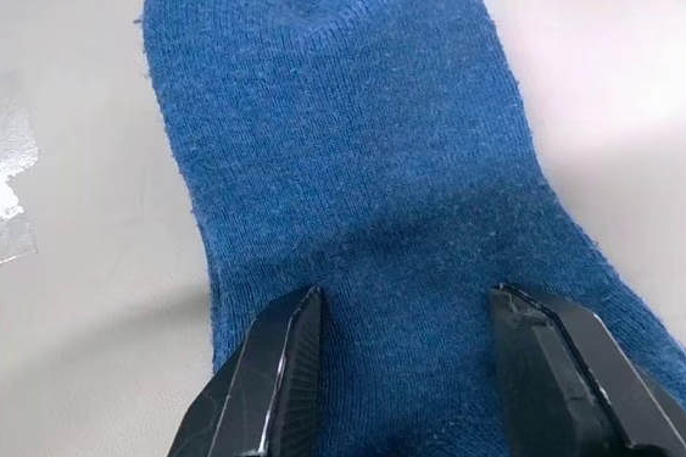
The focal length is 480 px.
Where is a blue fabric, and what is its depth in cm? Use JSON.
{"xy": [339, 95], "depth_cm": 10.5}
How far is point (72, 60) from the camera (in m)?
0.13
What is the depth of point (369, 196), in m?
0.10
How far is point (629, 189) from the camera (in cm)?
11.6
